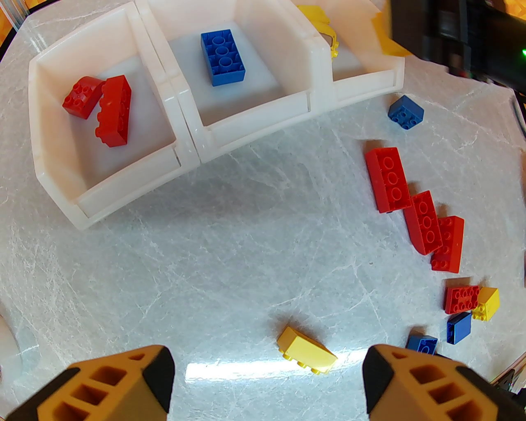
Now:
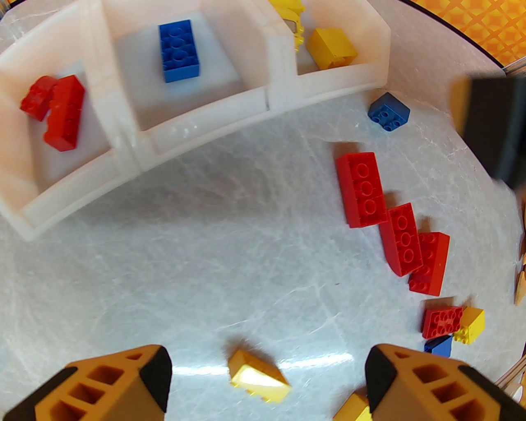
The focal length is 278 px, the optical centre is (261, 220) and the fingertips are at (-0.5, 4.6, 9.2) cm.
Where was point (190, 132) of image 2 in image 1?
[245, 129]
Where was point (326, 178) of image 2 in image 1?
[357, 170]
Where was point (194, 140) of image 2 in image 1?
[247, 136]
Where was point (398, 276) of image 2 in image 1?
[422, 255]
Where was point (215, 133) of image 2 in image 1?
[264, 131]
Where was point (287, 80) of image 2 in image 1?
[325, 85]
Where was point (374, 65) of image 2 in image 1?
[393, 72]
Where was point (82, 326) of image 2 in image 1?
[133, 313]
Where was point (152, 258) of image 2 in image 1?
[207, 244]
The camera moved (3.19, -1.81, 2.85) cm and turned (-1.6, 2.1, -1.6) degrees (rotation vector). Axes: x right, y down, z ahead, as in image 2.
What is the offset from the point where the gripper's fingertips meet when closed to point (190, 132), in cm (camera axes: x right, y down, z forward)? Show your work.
Match in image 1: (245, 129)
Lens distortion: too large to triangulate
Depth ~ 18.4 cm
Right of the camera ~ -5.1 cm
Down from the camera ~ -6.2 cm
Offset = (right, down, depth) - fingertips = (-5.1, -6.2, 18.4) - (-0.5, 4.6, 9.2) = (-4.6, -10.8, 9.2) cm
Between the fingers? no
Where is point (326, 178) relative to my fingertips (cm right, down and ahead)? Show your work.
Match in image 1: (357, 170)
Lens distortion: too large to triangulate
Depth ~ 24.2 cm
Right of the camera ~ 5.8 cm
Down from the camera ~ -3.8 cm
Offset = (right, down, depth) - fingertips = (5.8, -3.8, 24.2) - (-0.5, 4.6, 9.2) = (6.3, -8.4, 15.0) cm
Between the fingers? no
